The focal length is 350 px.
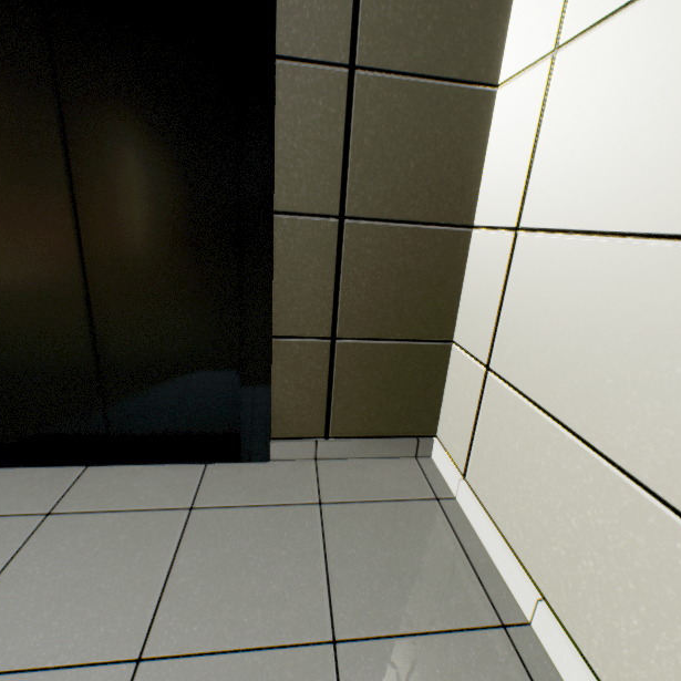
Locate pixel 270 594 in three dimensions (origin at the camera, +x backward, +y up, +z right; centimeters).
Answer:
(-109, -77, -21)

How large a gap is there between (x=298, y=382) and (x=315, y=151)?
3.08 feet

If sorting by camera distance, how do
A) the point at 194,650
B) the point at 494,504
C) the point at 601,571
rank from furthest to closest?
the point at 494,504 > the point at 194,650 > the point at 601,571

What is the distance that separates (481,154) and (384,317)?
2.42 ft

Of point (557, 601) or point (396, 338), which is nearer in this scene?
point (557, 601)

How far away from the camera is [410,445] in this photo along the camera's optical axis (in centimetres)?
176

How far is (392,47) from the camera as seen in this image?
1.22 metres

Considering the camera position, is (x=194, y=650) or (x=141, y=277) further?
(x=141, y=277)

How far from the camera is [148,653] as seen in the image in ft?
3.03

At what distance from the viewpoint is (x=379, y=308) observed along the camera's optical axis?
1.53m

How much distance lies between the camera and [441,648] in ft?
3.24

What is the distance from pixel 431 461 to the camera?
5.79ft

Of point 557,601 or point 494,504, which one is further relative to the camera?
point 494,504

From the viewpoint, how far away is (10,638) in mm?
931

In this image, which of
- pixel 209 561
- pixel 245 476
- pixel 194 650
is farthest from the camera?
pixel 245 476

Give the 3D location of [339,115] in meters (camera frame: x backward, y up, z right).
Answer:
(-1.27, 0.81, 0.00)

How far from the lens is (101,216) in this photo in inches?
54.2

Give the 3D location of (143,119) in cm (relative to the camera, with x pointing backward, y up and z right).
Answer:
(-129, 82, -73)

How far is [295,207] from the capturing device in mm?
1352

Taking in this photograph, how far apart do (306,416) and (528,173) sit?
1.28 meters

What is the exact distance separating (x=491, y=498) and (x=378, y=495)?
45 cm

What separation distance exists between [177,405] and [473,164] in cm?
166

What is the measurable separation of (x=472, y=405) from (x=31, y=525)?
168 cm
